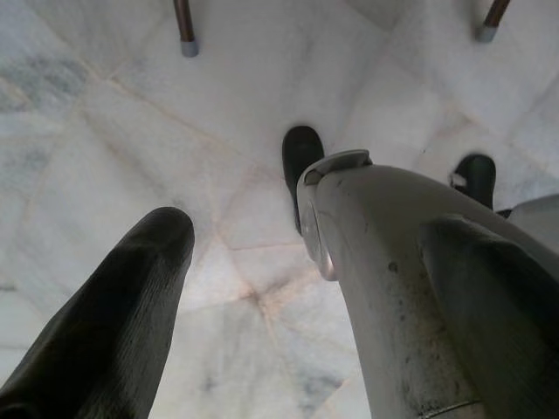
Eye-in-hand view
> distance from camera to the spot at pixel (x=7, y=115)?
0.565 m
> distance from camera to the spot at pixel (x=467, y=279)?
0.081 m
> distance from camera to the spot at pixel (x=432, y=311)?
0.100 m
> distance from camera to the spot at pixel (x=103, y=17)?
0.530 m
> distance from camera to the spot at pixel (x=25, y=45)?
0.541 m
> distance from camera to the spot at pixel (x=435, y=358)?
0.093 m
